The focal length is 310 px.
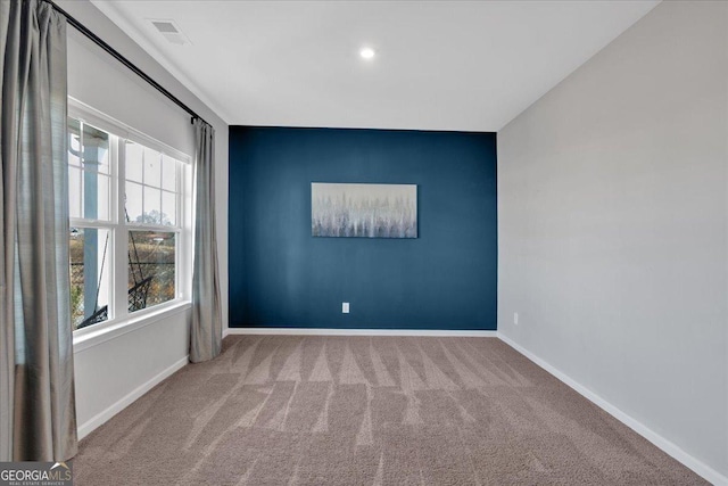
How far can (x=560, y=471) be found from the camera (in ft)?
5.63

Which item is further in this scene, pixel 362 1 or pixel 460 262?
pixel 460 262

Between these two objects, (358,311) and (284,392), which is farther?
(358,311)

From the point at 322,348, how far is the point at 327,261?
3.70ft

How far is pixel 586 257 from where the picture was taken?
8.39 ft

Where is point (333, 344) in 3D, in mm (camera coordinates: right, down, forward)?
(-365, 1225, 3777)

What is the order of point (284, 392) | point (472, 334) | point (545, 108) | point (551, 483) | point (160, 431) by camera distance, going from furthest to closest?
point (472, 334)
point (545, 108)
point (284, 392)
point (160, 431)
point (551, 483)

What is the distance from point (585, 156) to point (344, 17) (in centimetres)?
217

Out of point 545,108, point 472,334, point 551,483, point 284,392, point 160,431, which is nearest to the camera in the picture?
point 551,483

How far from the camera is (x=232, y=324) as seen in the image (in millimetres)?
4125

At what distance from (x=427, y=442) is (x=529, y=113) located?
10.9 feet

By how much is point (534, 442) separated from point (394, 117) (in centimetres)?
332

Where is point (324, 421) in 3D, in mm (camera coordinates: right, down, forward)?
(-271, 1232, 2154)

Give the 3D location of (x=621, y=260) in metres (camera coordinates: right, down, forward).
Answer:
(1.83, 0.12, 2.21)

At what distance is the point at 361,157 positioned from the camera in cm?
417

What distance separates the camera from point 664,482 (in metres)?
1.65

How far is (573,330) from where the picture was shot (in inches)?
106

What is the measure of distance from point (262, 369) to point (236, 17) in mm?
2875

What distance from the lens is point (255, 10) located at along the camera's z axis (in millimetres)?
1994

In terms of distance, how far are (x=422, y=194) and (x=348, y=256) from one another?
1.31 metres

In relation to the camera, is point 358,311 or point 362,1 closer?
point 362,1

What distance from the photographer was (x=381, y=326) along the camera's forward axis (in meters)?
4.19

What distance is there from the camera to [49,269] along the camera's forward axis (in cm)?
157
